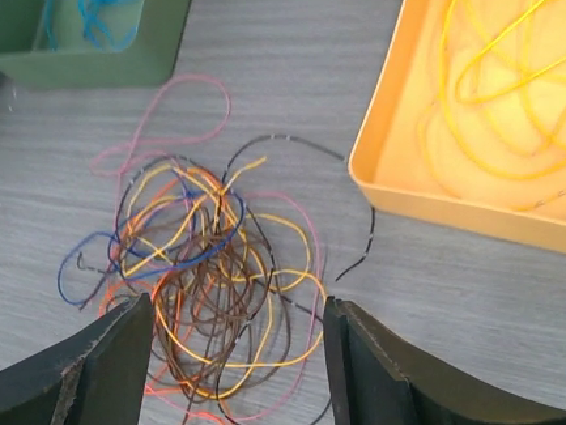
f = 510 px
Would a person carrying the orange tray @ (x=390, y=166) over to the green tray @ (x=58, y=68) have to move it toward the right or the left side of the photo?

left

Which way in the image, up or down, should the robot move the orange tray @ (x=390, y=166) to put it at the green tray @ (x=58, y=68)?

up

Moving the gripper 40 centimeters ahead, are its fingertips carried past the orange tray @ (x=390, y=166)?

yes

